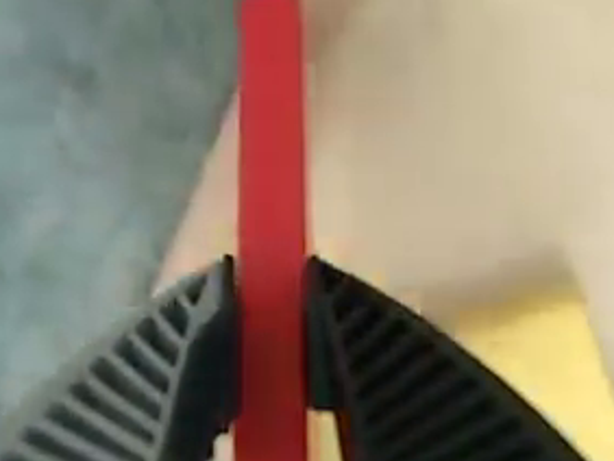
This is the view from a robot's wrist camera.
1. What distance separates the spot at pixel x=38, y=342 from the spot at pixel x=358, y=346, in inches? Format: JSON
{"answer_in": 3.5}
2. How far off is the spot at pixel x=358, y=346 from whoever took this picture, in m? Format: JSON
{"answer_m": 0.112}
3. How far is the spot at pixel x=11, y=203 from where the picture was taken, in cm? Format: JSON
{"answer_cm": 17.5}
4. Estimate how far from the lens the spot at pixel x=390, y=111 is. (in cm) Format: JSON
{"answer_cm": 15.8}
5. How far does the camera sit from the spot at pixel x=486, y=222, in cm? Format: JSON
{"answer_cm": 16.1}
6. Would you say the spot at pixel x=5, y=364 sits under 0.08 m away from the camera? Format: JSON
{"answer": false}
